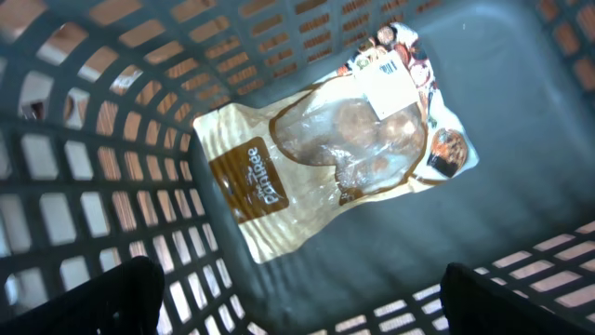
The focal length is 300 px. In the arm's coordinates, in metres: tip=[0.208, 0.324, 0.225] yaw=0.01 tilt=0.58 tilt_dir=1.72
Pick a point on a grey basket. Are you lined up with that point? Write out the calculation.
Grey basket: pixel (112, 198)
Spot straight below the gripper: (315, 228)
Gap right in the image ≈ -0.127 m
Gap up in the image ≈ 0.024 m
Image right, in the arm's axes = (cos(yaw), sin(yaw)) = (cos(0.01), sin(0.01)) = (1.000, 0.010)
Image up, in the arm's axes = (-sin(yaw), cos(yaw)) = (-0.010, 1.000)
Move = gap right × image right + gap up × image up = -0.127 × (1.000, 0.010) + 0.024 × (-0.010, 1.000) = (-0.127, 0.023) m
New position = tip + move = (0.208, 0.324) + (-0.127, 0.023) = (0.081, 0.347) m
Distance to move = √((-0.127)² + 0.023²) = 0.129 m
Lined up (within 0.02 m)? 0.129 ≥ 0.02, so no
